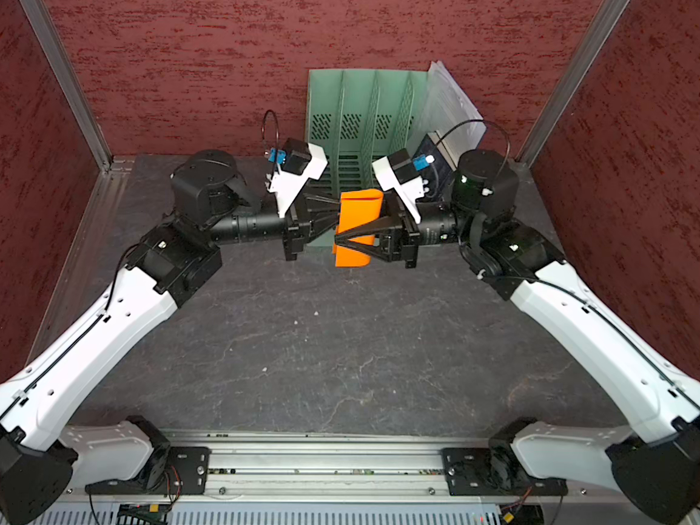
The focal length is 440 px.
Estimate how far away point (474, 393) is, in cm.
84.6
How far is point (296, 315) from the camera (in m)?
0.941
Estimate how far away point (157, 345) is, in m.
0.901
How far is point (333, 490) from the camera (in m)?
0.745
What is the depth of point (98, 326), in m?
0.441
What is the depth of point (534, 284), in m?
0.487
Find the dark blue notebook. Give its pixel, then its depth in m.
(426, 149), 1.041 m
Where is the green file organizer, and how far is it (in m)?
(363, 116), 1.148 m
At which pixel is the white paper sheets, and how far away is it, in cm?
(450, 114), 98.5 cm
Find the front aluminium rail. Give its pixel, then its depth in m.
(249, 469), 0.770 m
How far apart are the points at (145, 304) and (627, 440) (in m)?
0.553
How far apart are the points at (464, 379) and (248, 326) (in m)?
0.445
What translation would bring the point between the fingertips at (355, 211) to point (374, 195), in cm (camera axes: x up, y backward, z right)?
2.1, 2.0, 2.1
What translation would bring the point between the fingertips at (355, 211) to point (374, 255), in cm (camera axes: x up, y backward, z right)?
-5.8, -0.3, 2.5
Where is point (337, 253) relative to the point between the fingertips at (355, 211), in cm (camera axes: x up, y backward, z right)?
-5.8, -2.3, -2.2
